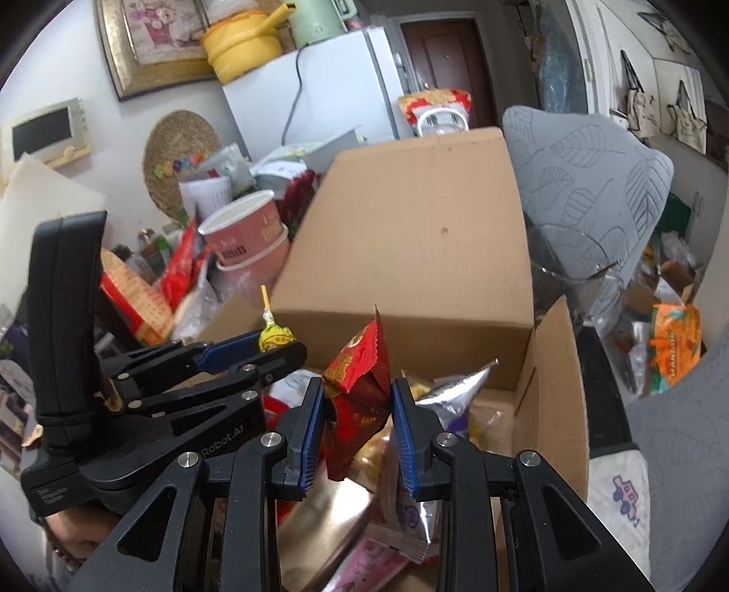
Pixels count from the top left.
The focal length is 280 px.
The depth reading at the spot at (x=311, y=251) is 272 mm.
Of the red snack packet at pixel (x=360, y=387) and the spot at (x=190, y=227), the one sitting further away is the spot at (x=190, y=227).
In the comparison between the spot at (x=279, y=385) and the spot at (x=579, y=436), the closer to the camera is the spot at (x=579, y=436).
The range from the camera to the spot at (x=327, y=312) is 232 mm.
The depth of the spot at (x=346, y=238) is 260 mm.
